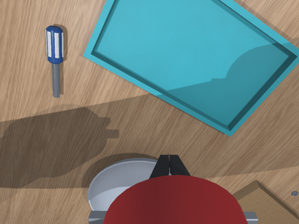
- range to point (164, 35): 29.2 centimeters
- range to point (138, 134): 37.7 centimeters
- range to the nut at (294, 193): 41.4 centimeters
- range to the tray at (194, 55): 30.3 centimeters
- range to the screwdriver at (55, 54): 29.9 centimeters
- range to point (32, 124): 38.0 centimeters
